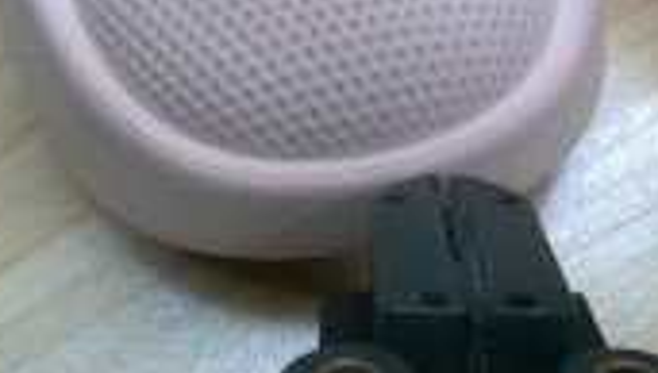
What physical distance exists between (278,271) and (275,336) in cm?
1.0

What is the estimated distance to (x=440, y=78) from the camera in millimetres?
107

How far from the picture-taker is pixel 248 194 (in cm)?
10.6

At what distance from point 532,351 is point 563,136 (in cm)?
4.0

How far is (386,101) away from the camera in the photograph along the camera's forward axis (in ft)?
0.348

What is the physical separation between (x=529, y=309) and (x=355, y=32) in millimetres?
43

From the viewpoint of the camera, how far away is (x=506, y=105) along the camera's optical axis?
4.06 inches

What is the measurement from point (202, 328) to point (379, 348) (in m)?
0.048

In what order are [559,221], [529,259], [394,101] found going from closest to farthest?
[529,259], [394,101], [559,221]

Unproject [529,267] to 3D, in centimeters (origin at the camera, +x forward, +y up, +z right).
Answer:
(8.5, -0.8, 2.1)

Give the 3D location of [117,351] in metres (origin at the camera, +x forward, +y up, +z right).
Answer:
(0.118, -0.023, -0.030)

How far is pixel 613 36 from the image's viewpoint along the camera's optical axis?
0.464ft

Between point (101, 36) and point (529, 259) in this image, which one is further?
point (101, 36)

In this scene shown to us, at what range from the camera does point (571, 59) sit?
0.113 m

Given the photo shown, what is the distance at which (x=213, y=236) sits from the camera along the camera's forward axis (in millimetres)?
112

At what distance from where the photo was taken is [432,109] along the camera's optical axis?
105 mm

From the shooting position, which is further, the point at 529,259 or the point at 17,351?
the point at 17,351

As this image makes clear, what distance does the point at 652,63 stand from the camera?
5.47 inches

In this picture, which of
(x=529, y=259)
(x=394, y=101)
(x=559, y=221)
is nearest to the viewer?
(x=529, y=259)

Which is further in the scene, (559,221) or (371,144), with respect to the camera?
(559,221)

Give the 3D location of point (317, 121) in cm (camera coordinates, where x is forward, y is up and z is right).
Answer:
(10.5, 0.8, -0.1)
